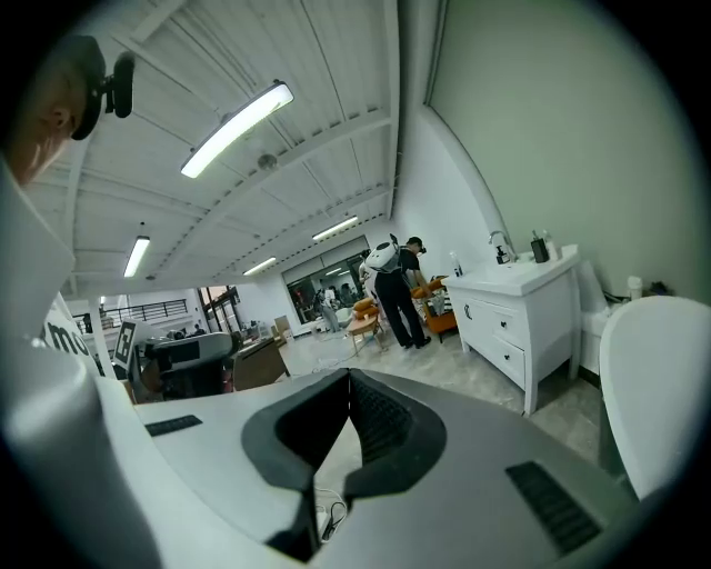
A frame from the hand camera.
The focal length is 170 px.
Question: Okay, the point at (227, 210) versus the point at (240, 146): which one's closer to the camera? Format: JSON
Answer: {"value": "point at (240, 146)"}

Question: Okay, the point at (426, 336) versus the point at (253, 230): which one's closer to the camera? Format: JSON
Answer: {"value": "point at (426, 336)"}

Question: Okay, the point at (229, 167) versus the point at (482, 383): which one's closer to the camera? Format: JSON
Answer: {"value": "point at (482, 383)"}

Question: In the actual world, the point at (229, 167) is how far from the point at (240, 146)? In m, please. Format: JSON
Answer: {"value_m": 0.33}

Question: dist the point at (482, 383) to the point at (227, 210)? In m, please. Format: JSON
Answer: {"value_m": 3.40}

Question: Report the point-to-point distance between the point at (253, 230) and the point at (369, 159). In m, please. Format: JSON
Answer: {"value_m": 2.62}

